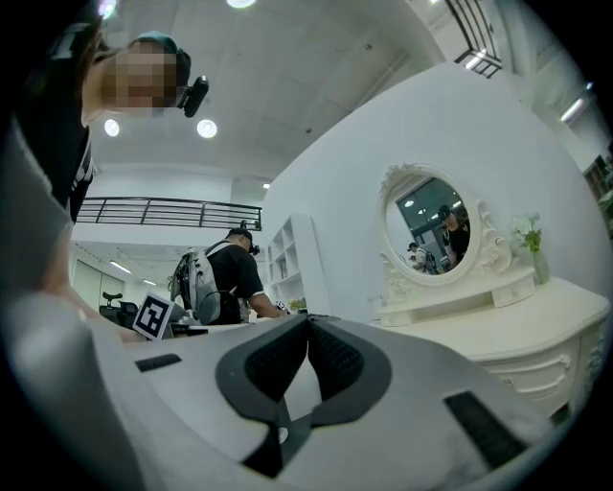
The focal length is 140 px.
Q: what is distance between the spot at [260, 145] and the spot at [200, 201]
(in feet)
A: 9
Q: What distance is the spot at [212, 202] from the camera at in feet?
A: 12
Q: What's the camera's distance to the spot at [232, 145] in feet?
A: 13
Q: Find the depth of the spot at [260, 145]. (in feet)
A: 14
